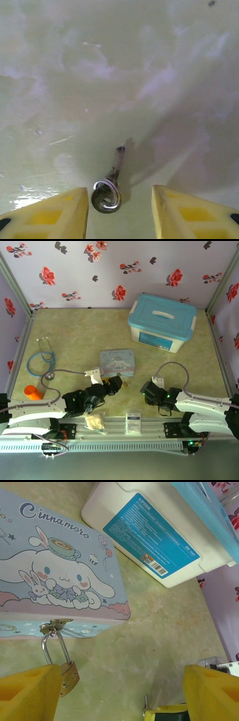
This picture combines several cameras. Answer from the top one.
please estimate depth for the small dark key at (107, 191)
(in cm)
around 9.2cm

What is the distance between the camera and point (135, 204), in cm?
around 9.8cm

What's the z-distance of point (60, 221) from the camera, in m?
around 0.062m

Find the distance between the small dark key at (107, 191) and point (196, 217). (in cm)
around 3.9cm

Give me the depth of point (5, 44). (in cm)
around 10.8cm

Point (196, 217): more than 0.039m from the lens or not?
yep

